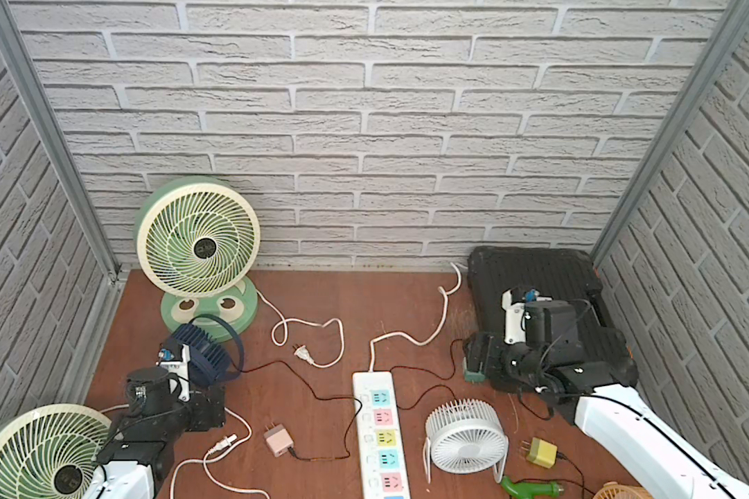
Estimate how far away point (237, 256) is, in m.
0.99
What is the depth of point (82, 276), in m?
1.14
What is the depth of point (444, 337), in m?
1.10
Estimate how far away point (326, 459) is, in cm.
92.5
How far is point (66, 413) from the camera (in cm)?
80.0
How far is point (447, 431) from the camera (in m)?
0.82
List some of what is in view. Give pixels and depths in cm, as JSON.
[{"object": "pink usb charger", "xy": [278, 437], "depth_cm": 92.7}, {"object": "white power strip cable", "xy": [450, 292], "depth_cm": 118.2}, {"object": "thin black fan cable", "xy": [264, 366], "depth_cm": 102.0}]
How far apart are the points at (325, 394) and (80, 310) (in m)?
0.59
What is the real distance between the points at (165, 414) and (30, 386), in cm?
44.9
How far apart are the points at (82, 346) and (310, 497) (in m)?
0.64
